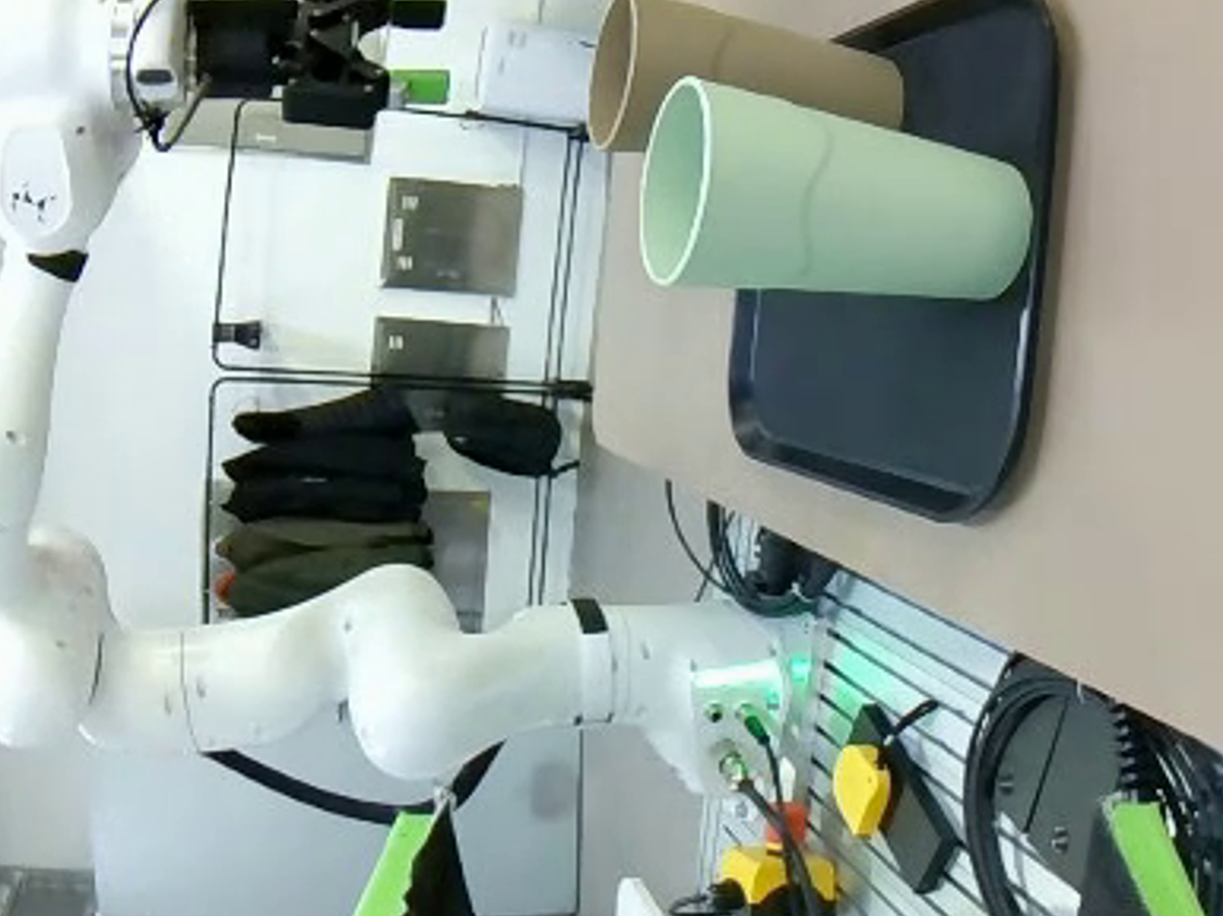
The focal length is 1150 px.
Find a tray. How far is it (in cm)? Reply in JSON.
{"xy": [891, 400], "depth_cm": 61.0}
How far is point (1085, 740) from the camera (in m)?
0.655
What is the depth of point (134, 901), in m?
4.070
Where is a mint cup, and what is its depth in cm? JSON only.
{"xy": [765, 194], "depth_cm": 43.3}
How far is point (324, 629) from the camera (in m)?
0.932
